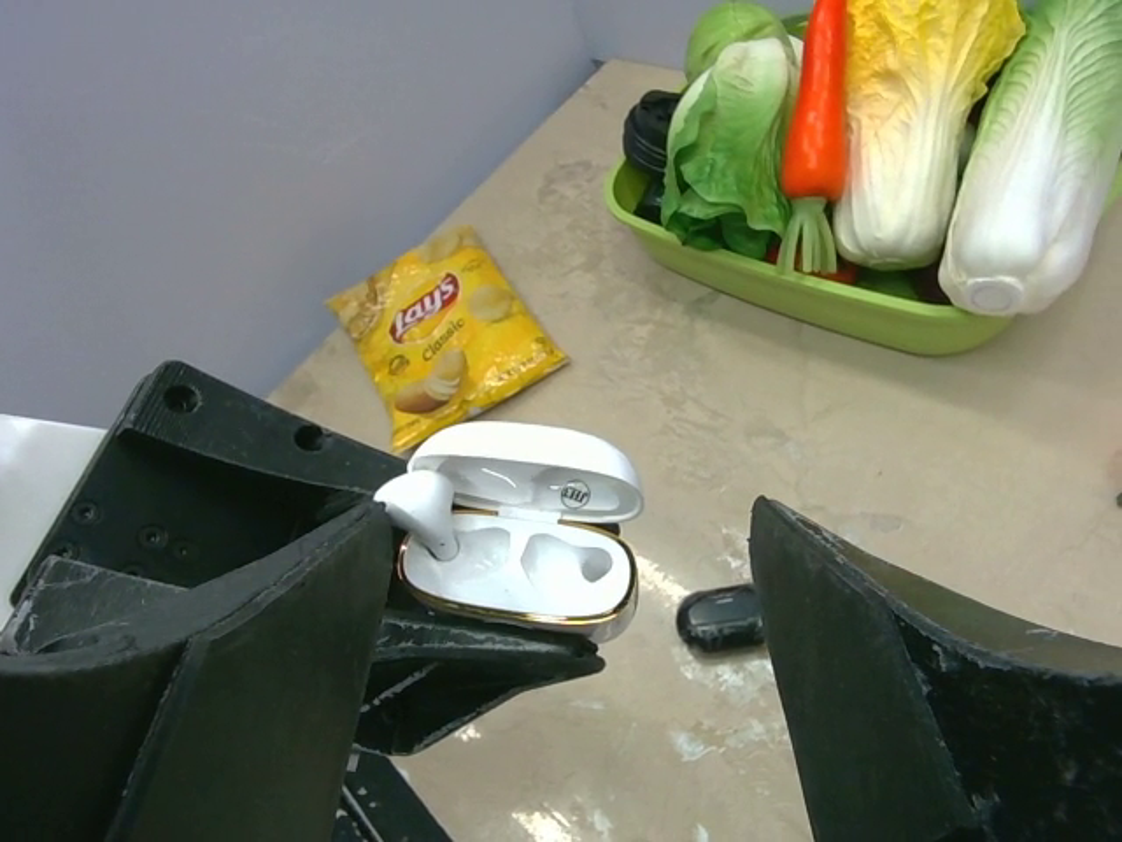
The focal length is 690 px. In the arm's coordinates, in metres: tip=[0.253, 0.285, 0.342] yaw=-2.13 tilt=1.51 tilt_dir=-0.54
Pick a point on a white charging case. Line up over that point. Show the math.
White charging case: pixel (535, 565)
Spot straight below the gripper: (575, 524)
Offset right in the picture ~ -0.009 m
Offset up in the picture ~ -0.008 m
Picture right, in the arm's axes = (cos(yaw), sin(yaw)) = (cos(-2.13), sin(-2.13)) = (-0.531, -0.848)
Picture up, in the arm's axes = (-sin(yaw), cos(yaw)) = (0.848, -0.531)
Move = offset right * picture right + offset up * picture up = -0.009 * (-0.531, -0.848) + (-0.008) * (0.848, -0.531) = (-0.002, 0.012) m
Goal = tip + move = (0.253, 0.285) + (-0.002, 0.012) = (0.251, 0.297) m
Length of the move = sqrt((-0.002)**2 + 0.012**2) = 0.012 m
Lined up before the move (within 0.02 m)? 0.012 < 0.02, so yes
